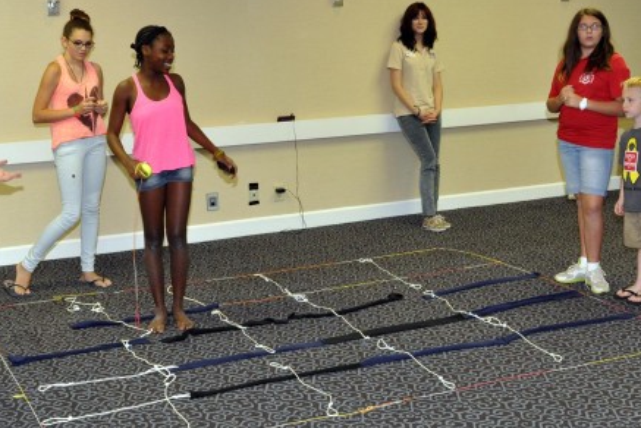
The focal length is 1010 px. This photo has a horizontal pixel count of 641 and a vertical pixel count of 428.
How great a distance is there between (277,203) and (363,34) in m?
1.37

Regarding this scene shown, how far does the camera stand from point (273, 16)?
700 centimetres

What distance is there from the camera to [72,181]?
5.68m

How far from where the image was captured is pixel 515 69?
7.96m

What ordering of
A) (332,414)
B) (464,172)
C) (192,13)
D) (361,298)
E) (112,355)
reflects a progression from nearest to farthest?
(332,414)
(112,355)
(361,298)
(192,13)
(464,172)

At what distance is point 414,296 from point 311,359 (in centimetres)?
112

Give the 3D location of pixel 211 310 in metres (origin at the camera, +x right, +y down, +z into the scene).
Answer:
(-0.58, 0.51, 5.38)

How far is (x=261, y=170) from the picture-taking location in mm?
7185

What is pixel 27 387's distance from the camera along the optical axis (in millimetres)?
4317

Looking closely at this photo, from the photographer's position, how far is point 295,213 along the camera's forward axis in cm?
733

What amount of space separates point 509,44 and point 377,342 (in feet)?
12.6

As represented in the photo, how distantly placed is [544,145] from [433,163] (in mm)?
1367

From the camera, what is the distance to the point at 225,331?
501 cm

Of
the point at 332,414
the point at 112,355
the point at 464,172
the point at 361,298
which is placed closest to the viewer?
the point at 332,414

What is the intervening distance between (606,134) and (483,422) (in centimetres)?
208

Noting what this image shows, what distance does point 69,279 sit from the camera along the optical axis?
6070 mm

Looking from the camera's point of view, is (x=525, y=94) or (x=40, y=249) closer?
(x=40, y=249)

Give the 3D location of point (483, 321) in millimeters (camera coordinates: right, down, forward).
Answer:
(816, 540, 5095)

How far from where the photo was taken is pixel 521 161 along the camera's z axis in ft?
26.8

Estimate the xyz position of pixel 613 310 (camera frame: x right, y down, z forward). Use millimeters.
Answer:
(1519, 497, 5262)

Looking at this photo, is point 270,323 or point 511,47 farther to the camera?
point 511,47

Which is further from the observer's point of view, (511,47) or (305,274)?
(511,47)

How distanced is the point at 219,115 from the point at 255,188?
0.60 metres
